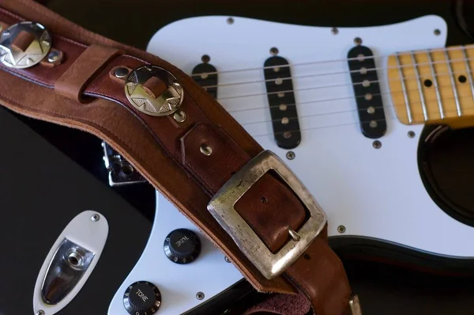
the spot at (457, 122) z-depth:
62.5 cm
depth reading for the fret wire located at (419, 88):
62.2 cm
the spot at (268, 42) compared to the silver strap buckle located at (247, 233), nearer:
the silver strap buckle located at (247, 233)
